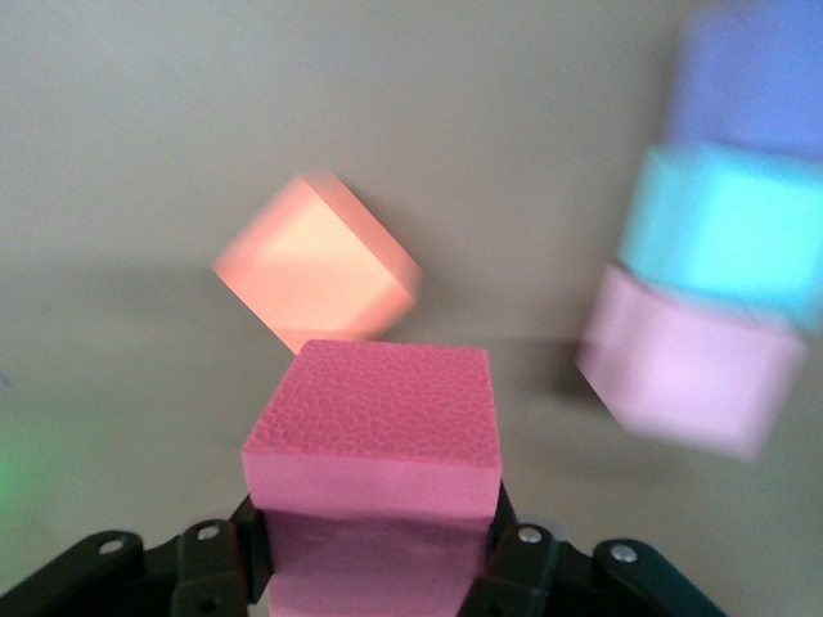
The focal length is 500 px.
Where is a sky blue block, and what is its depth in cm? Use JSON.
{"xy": [724, 230], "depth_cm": 20.2}
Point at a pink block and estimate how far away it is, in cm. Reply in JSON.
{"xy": [684, 373], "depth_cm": 22.2}
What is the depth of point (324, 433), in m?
0.120
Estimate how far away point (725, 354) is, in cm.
21.8
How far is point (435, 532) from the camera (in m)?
0.120
